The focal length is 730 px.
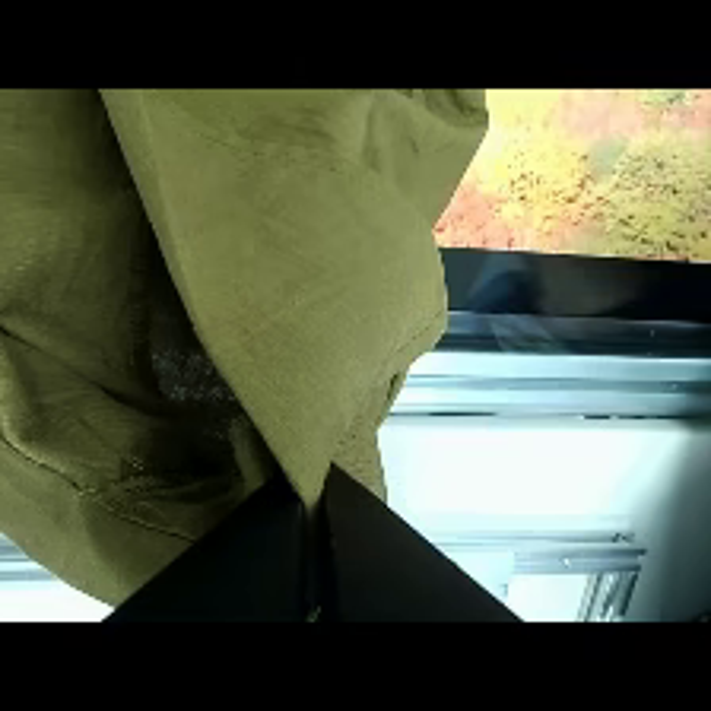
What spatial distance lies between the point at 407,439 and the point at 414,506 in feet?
0.181

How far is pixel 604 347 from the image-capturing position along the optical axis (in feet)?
1.672

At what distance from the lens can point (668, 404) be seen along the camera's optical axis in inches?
20.73

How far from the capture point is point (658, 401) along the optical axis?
20.66 inches

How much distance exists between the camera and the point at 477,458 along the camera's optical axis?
51.5cm

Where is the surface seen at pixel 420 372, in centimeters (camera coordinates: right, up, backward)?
(7.4, 1.5, -48.1)

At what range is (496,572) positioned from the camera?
0.557m

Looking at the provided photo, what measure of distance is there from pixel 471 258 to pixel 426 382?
0.086 m

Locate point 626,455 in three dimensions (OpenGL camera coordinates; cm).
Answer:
(23.5, -4.5, -53.8)

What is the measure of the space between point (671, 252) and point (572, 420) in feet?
0.443

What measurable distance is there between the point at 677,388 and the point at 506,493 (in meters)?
0.143

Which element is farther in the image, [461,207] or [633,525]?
[633,525]

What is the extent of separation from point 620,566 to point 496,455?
0.546ft

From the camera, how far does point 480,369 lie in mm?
482

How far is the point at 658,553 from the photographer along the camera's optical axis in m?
0.582

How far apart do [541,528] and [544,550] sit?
0.067 feet

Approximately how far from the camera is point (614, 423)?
0.528 meters

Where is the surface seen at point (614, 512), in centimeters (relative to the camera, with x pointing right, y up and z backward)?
(23.4, -9.0, -55.7)

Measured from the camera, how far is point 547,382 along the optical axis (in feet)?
1.645
